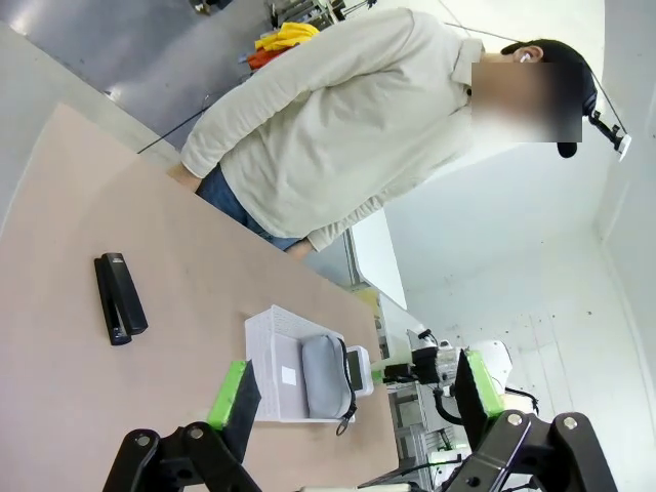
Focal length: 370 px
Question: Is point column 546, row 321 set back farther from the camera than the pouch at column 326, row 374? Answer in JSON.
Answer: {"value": true}

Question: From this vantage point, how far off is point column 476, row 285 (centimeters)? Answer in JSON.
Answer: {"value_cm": 374.1}

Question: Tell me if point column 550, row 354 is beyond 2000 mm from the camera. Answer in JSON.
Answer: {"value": true}

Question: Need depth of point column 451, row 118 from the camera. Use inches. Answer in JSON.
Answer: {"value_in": 27.8}

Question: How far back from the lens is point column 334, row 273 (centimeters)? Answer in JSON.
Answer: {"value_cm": 163.1}

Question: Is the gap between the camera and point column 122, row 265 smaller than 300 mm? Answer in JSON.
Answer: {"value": false}

